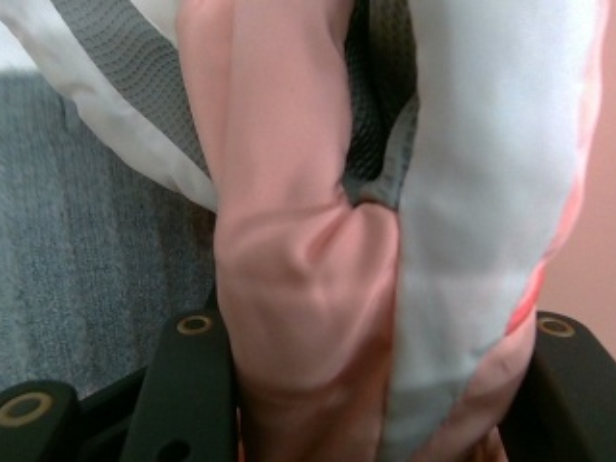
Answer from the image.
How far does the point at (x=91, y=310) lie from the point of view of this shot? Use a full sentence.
The camera sees the point at (x=91, y=310) at a depth of 148mm.
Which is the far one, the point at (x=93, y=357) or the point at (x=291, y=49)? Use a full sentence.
Of the point at (x=93, y=357) and the point at (x=291, y=49), the one farther from the camera is the point at (x=93, y=357).
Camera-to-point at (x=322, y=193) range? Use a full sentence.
In this image, the depth of the point at (x=322, y=193) is roughly 61mm.
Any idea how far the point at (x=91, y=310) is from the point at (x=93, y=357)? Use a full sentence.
A string stretched from the point at (x=91, y=310) to the point at (x=93, y=357) would measure 16mm.
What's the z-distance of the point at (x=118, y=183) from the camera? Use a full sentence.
The distance between the camera and the point at (x=118, y=183) comes out to 154mm.
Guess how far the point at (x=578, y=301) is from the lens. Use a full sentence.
The range from the camera to the point at (x=578, y=301) is 229mm.
